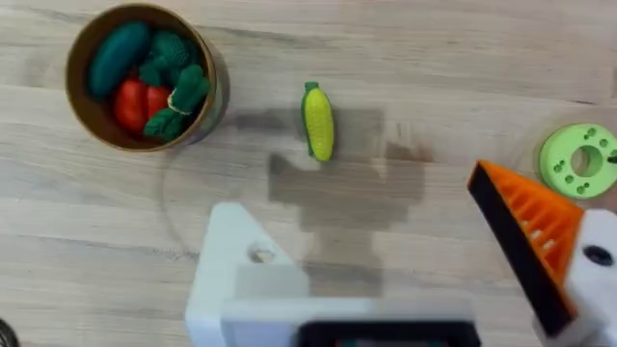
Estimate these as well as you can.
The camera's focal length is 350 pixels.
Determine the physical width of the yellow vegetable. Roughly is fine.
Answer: ~4 cm
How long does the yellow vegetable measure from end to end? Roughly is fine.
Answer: ~9 cm
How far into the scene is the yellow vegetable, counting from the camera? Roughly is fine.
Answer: ~41 cm
